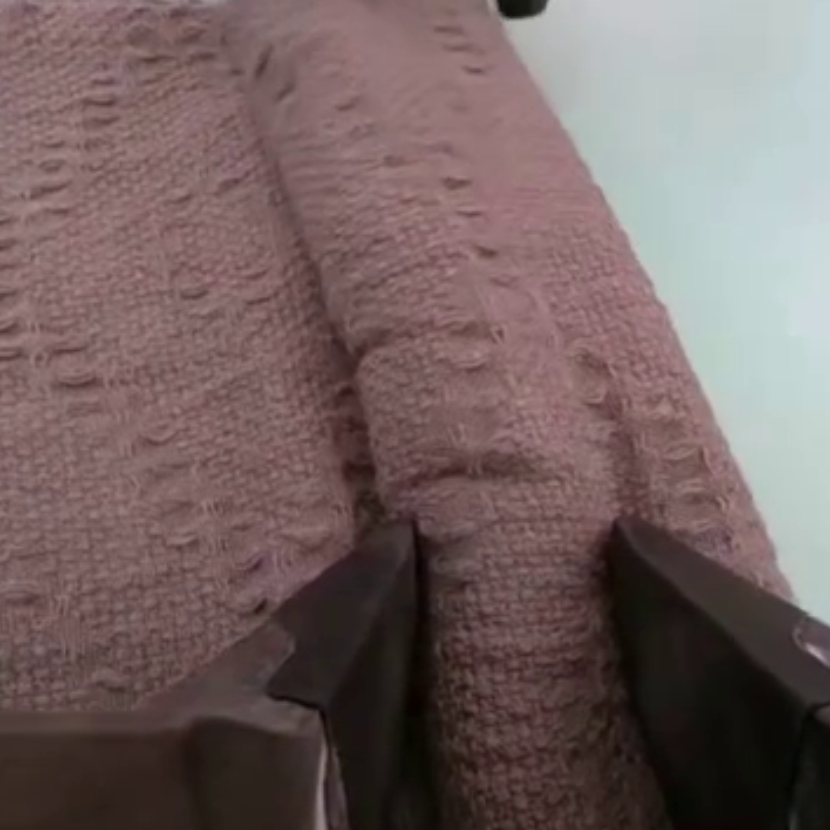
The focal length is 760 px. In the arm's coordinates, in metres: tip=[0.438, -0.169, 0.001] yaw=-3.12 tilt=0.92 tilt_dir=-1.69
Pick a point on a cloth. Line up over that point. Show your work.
Cloth: at (169, 294)
Spot straight below the gripper: (510, 558)
Gap right in the picture ≈ -0.059 m
Gap up in the picture ≈ 0.054 m
Picture right, in the arm's axes = (cos(yaw), sin(yaw)) = (cos(-3.12), sin(-3.12)) = (-1.000, -0.022)
Picture up, in the arm's axes = (-sin(yaw), cos(yaw)) = (0.022, -1.000)
Move = gap right * picture right + gap up * picture up = -0.059 * (-1.000, -0.022) + 0.054 * (0.022, -1.000) = (0.060, -0.053) m
Goal = tip + move = (0.438, -0.169) + (0.060, -0.053) = (0.498, -0.222) m
Distance to move = sqrt(0.060^2 + (-0.053)^2) = 0.080 m
Lined up already (within 0.02 m)? 0.080 >= 0.02, so no
